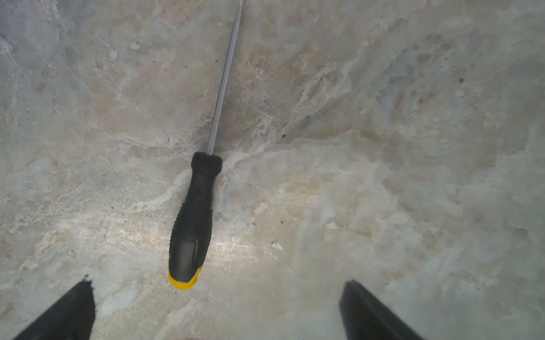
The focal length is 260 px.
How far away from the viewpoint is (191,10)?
16.0 centimetres

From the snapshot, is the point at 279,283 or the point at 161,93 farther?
the point at 279,283

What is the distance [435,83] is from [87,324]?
23.2cm

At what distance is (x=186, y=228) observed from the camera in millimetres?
165

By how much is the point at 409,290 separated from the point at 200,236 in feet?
0.55

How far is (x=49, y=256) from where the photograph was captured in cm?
17.6

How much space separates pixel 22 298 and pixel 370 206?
10.67 inches

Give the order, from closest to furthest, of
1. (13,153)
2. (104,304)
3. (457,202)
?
(13,153), (104,304), (457,202)

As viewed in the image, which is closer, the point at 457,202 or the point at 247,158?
the point at 247,158

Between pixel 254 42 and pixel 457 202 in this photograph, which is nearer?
pixel 254 42

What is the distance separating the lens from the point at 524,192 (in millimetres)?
226

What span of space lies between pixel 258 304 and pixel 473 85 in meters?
0.21

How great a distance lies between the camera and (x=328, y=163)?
7.79 inches

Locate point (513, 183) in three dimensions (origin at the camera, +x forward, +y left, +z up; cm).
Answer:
(22.3, -17.0, -0.7)

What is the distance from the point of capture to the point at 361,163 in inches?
7.93

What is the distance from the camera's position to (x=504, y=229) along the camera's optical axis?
0.23 meters

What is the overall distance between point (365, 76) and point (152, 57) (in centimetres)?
14.7

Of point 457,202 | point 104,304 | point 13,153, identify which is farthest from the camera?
point 457,202

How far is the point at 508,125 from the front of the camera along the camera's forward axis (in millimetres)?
213

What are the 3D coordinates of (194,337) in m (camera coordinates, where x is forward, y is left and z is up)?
(0.207, 0.062, -0.121)

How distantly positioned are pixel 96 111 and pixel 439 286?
0.28 meters

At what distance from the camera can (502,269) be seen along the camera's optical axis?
23.6 centimetres

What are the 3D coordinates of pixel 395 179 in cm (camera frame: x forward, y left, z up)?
(20.8, -8.6, -0.5)
